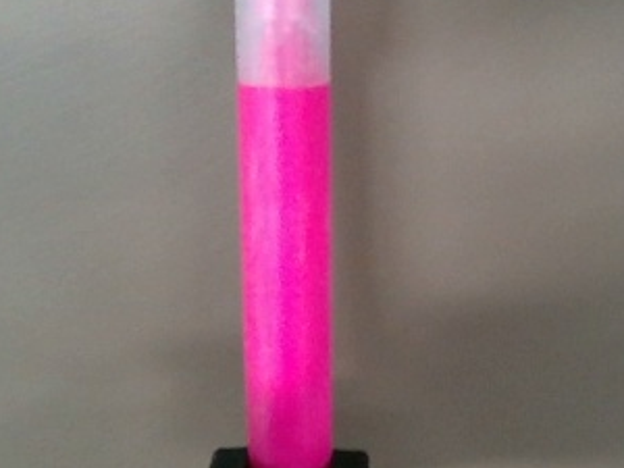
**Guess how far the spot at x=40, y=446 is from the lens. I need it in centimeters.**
It's about 19.7cm away.

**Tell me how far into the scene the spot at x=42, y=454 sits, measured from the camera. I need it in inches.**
Looks like 7.8in.

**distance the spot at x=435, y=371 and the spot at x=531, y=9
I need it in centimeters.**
Roughly 7.8cm in a straight line.

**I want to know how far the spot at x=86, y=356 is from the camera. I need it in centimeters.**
Estimated at 18.5cm.

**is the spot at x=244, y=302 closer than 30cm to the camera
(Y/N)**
Y

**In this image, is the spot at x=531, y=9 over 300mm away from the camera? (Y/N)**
N

